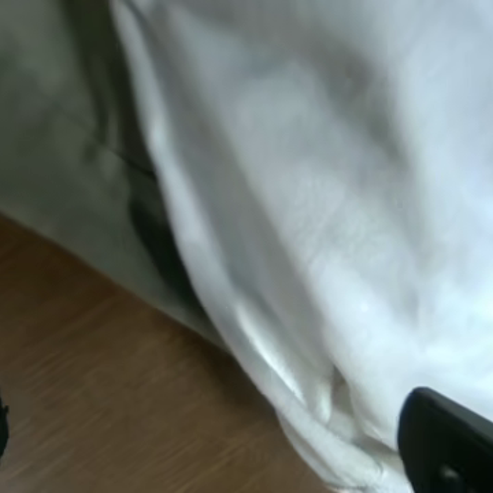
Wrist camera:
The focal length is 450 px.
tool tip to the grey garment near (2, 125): 8.9 cm
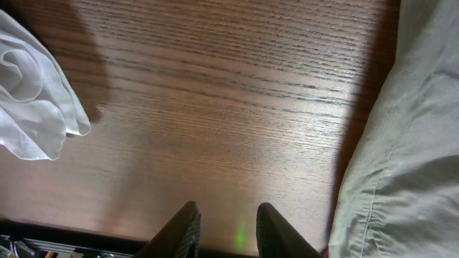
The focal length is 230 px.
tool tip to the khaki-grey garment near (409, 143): 13.7 cm
